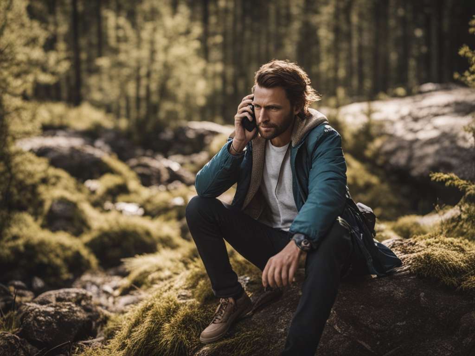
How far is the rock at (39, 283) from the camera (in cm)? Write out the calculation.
Edges: (37, 276), (37, 293)
True span ≈ 28.3 cm
Span in the image = 293 − 276 = 17 px
Focal length ≈ 390 px
Distance from the camera = focal length × true span ÷ span in the image = 390 × 28.3 ÷ 17 = 649.2 cm
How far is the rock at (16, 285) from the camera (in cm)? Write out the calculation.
Edges: (7, 284), (26, 286)
True span ≈ 31.5 cm
Span in the image = √((26 − 7)² + (286 − 284)²) = 19 px
Distance from the camera = focal length × true span ÷ span in the image = 390 × 31.5 ÷ 19 = 646.6 cm
